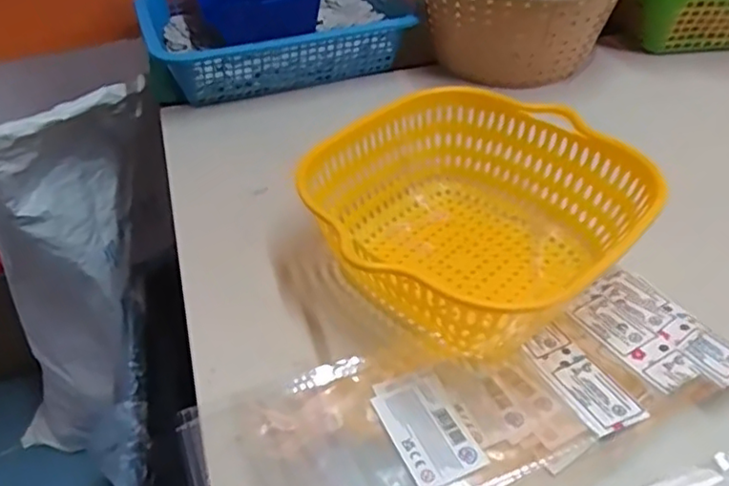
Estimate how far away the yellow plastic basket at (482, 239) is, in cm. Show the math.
Edges: (362, 295), (573, 110)
Physical size ≈ 18.7 cm
Apparent size = √((573 - 362)² + (295 - 110)²) = 281 px
Focal length ≈ 630 px
Distance from the camera = focal length × physical size / apparent size = 630 × 18.7 / 281 = 41.9 cm
